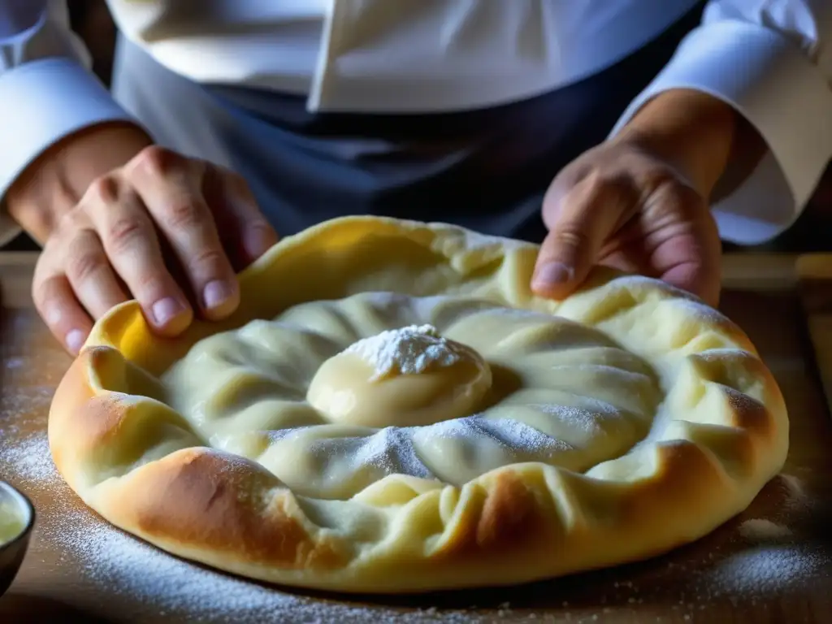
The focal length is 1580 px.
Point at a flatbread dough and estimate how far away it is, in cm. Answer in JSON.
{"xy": [418, 417], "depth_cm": 69.3}
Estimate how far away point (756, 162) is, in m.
0.98
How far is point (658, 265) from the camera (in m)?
0.85
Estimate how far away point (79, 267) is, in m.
0.82
